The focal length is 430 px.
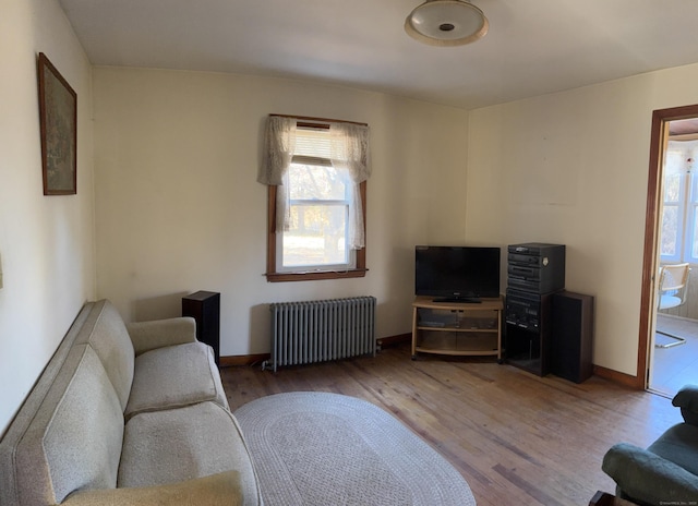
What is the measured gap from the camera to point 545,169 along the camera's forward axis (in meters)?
4.04

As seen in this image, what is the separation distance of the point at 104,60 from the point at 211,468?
9.96 feet

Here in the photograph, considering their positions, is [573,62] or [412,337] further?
[412,337]

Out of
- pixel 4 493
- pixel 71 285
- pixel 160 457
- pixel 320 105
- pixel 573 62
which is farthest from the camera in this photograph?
pixel 320 105

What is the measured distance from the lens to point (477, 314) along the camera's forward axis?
4.22 m

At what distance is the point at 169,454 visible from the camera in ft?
5.79

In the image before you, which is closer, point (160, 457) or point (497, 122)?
point (160, 457)

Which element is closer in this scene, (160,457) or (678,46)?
(160,457)

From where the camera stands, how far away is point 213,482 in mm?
1418

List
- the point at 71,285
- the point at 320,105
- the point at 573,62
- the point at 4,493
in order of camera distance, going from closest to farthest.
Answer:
the point at 4,493, the point at 71,285, the point at 573,62, the point at 320,105

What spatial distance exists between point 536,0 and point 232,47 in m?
1.90

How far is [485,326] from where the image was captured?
4164 millimetres

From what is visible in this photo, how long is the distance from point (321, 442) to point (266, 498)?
57cm

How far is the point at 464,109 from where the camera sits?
4.70 m

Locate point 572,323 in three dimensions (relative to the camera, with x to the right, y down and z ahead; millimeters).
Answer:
(1872, 591, 3605)

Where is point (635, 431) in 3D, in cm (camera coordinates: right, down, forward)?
(188, 117, 282)

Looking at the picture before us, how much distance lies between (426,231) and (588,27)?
2.42 m

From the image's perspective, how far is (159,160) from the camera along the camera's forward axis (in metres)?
3.50

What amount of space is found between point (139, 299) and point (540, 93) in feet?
13.0

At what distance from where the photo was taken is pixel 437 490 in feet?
7.23

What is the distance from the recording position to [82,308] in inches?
109

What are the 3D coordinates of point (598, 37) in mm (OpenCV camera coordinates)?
(1537, -1328, 2648)

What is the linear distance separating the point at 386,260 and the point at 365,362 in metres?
1.04
